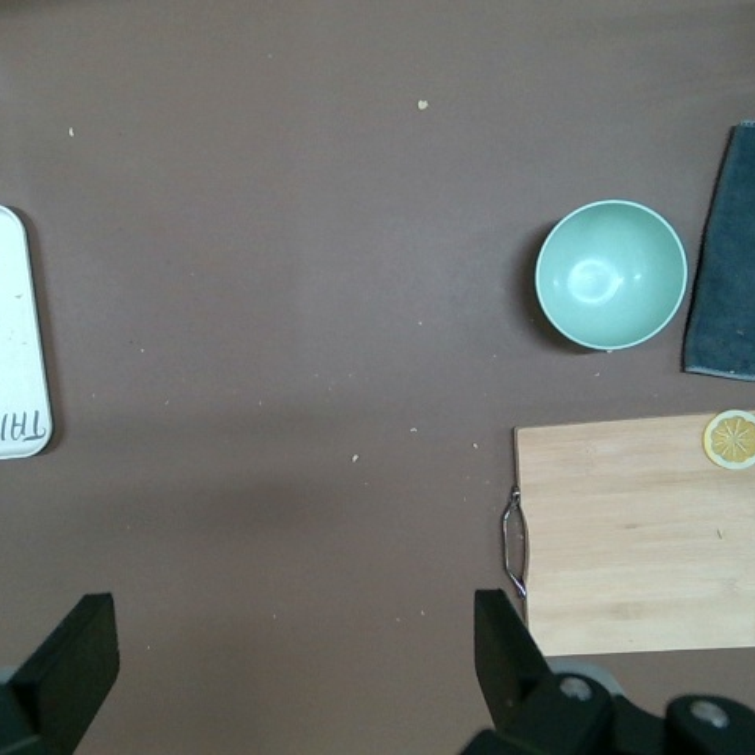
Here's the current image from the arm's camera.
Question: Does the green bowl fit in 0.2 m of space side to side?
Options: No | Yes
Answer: Yes

